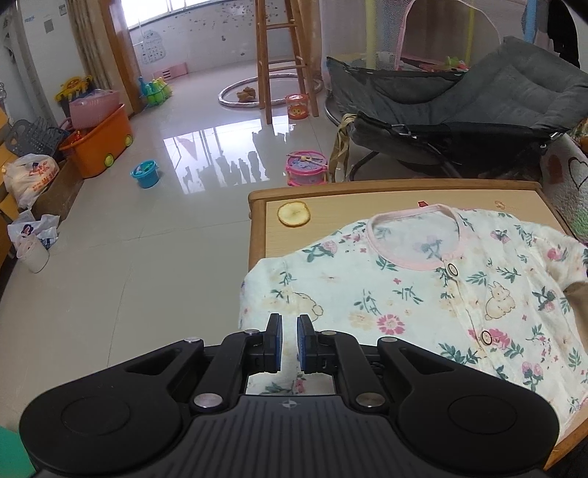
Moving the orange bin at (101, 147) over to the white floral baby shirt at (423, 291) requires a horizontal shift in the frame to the right.
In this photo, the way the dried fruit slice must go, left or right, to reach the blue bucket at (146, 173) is left.
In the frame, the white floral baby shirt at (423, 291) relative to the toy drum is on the right.
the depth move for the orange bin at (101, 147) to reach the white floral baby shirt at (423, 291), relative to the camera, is closer
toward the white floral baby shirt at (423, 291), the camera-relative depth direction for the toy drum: closer
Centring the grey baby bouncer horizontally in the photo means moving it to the left.
